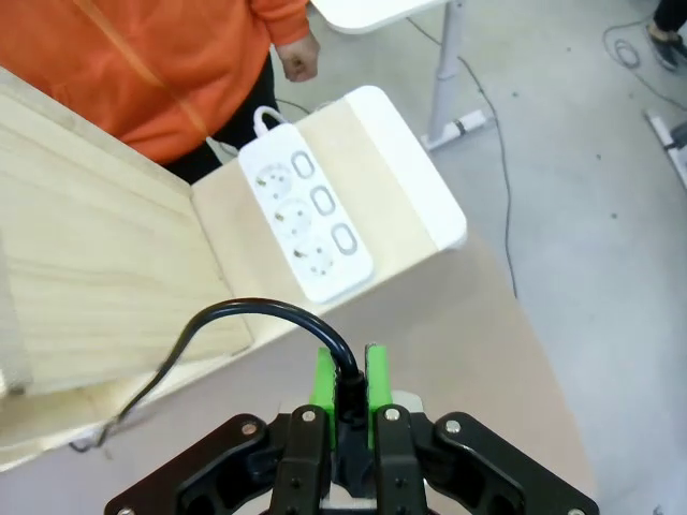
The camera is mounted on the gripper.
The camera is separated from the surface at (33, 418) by 0.262 meters.
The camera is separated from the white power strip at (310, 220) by 0.357 meters.
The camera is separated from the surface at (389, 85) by 1.492 meters.
